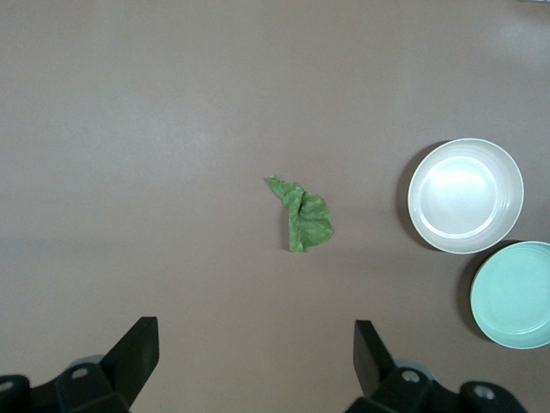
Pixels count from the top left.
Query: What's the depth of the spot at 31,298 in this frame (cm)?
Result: The spot at 31,298 sits about 61 cm away.
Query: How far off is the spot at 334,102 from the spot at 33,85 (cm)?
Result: I'd say 52 cm.
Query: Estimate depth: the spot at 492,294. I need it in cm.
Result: Roughly 60 cm.
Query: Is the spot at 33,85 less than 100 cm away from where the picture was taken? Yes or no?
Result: yes
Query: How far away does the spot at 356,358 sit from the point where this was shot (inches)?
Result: The spot at 356,358 sits about 6 in away.
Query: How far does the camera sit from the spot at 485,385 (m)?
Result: The camera is 0.10 m from the spot at 485,385.
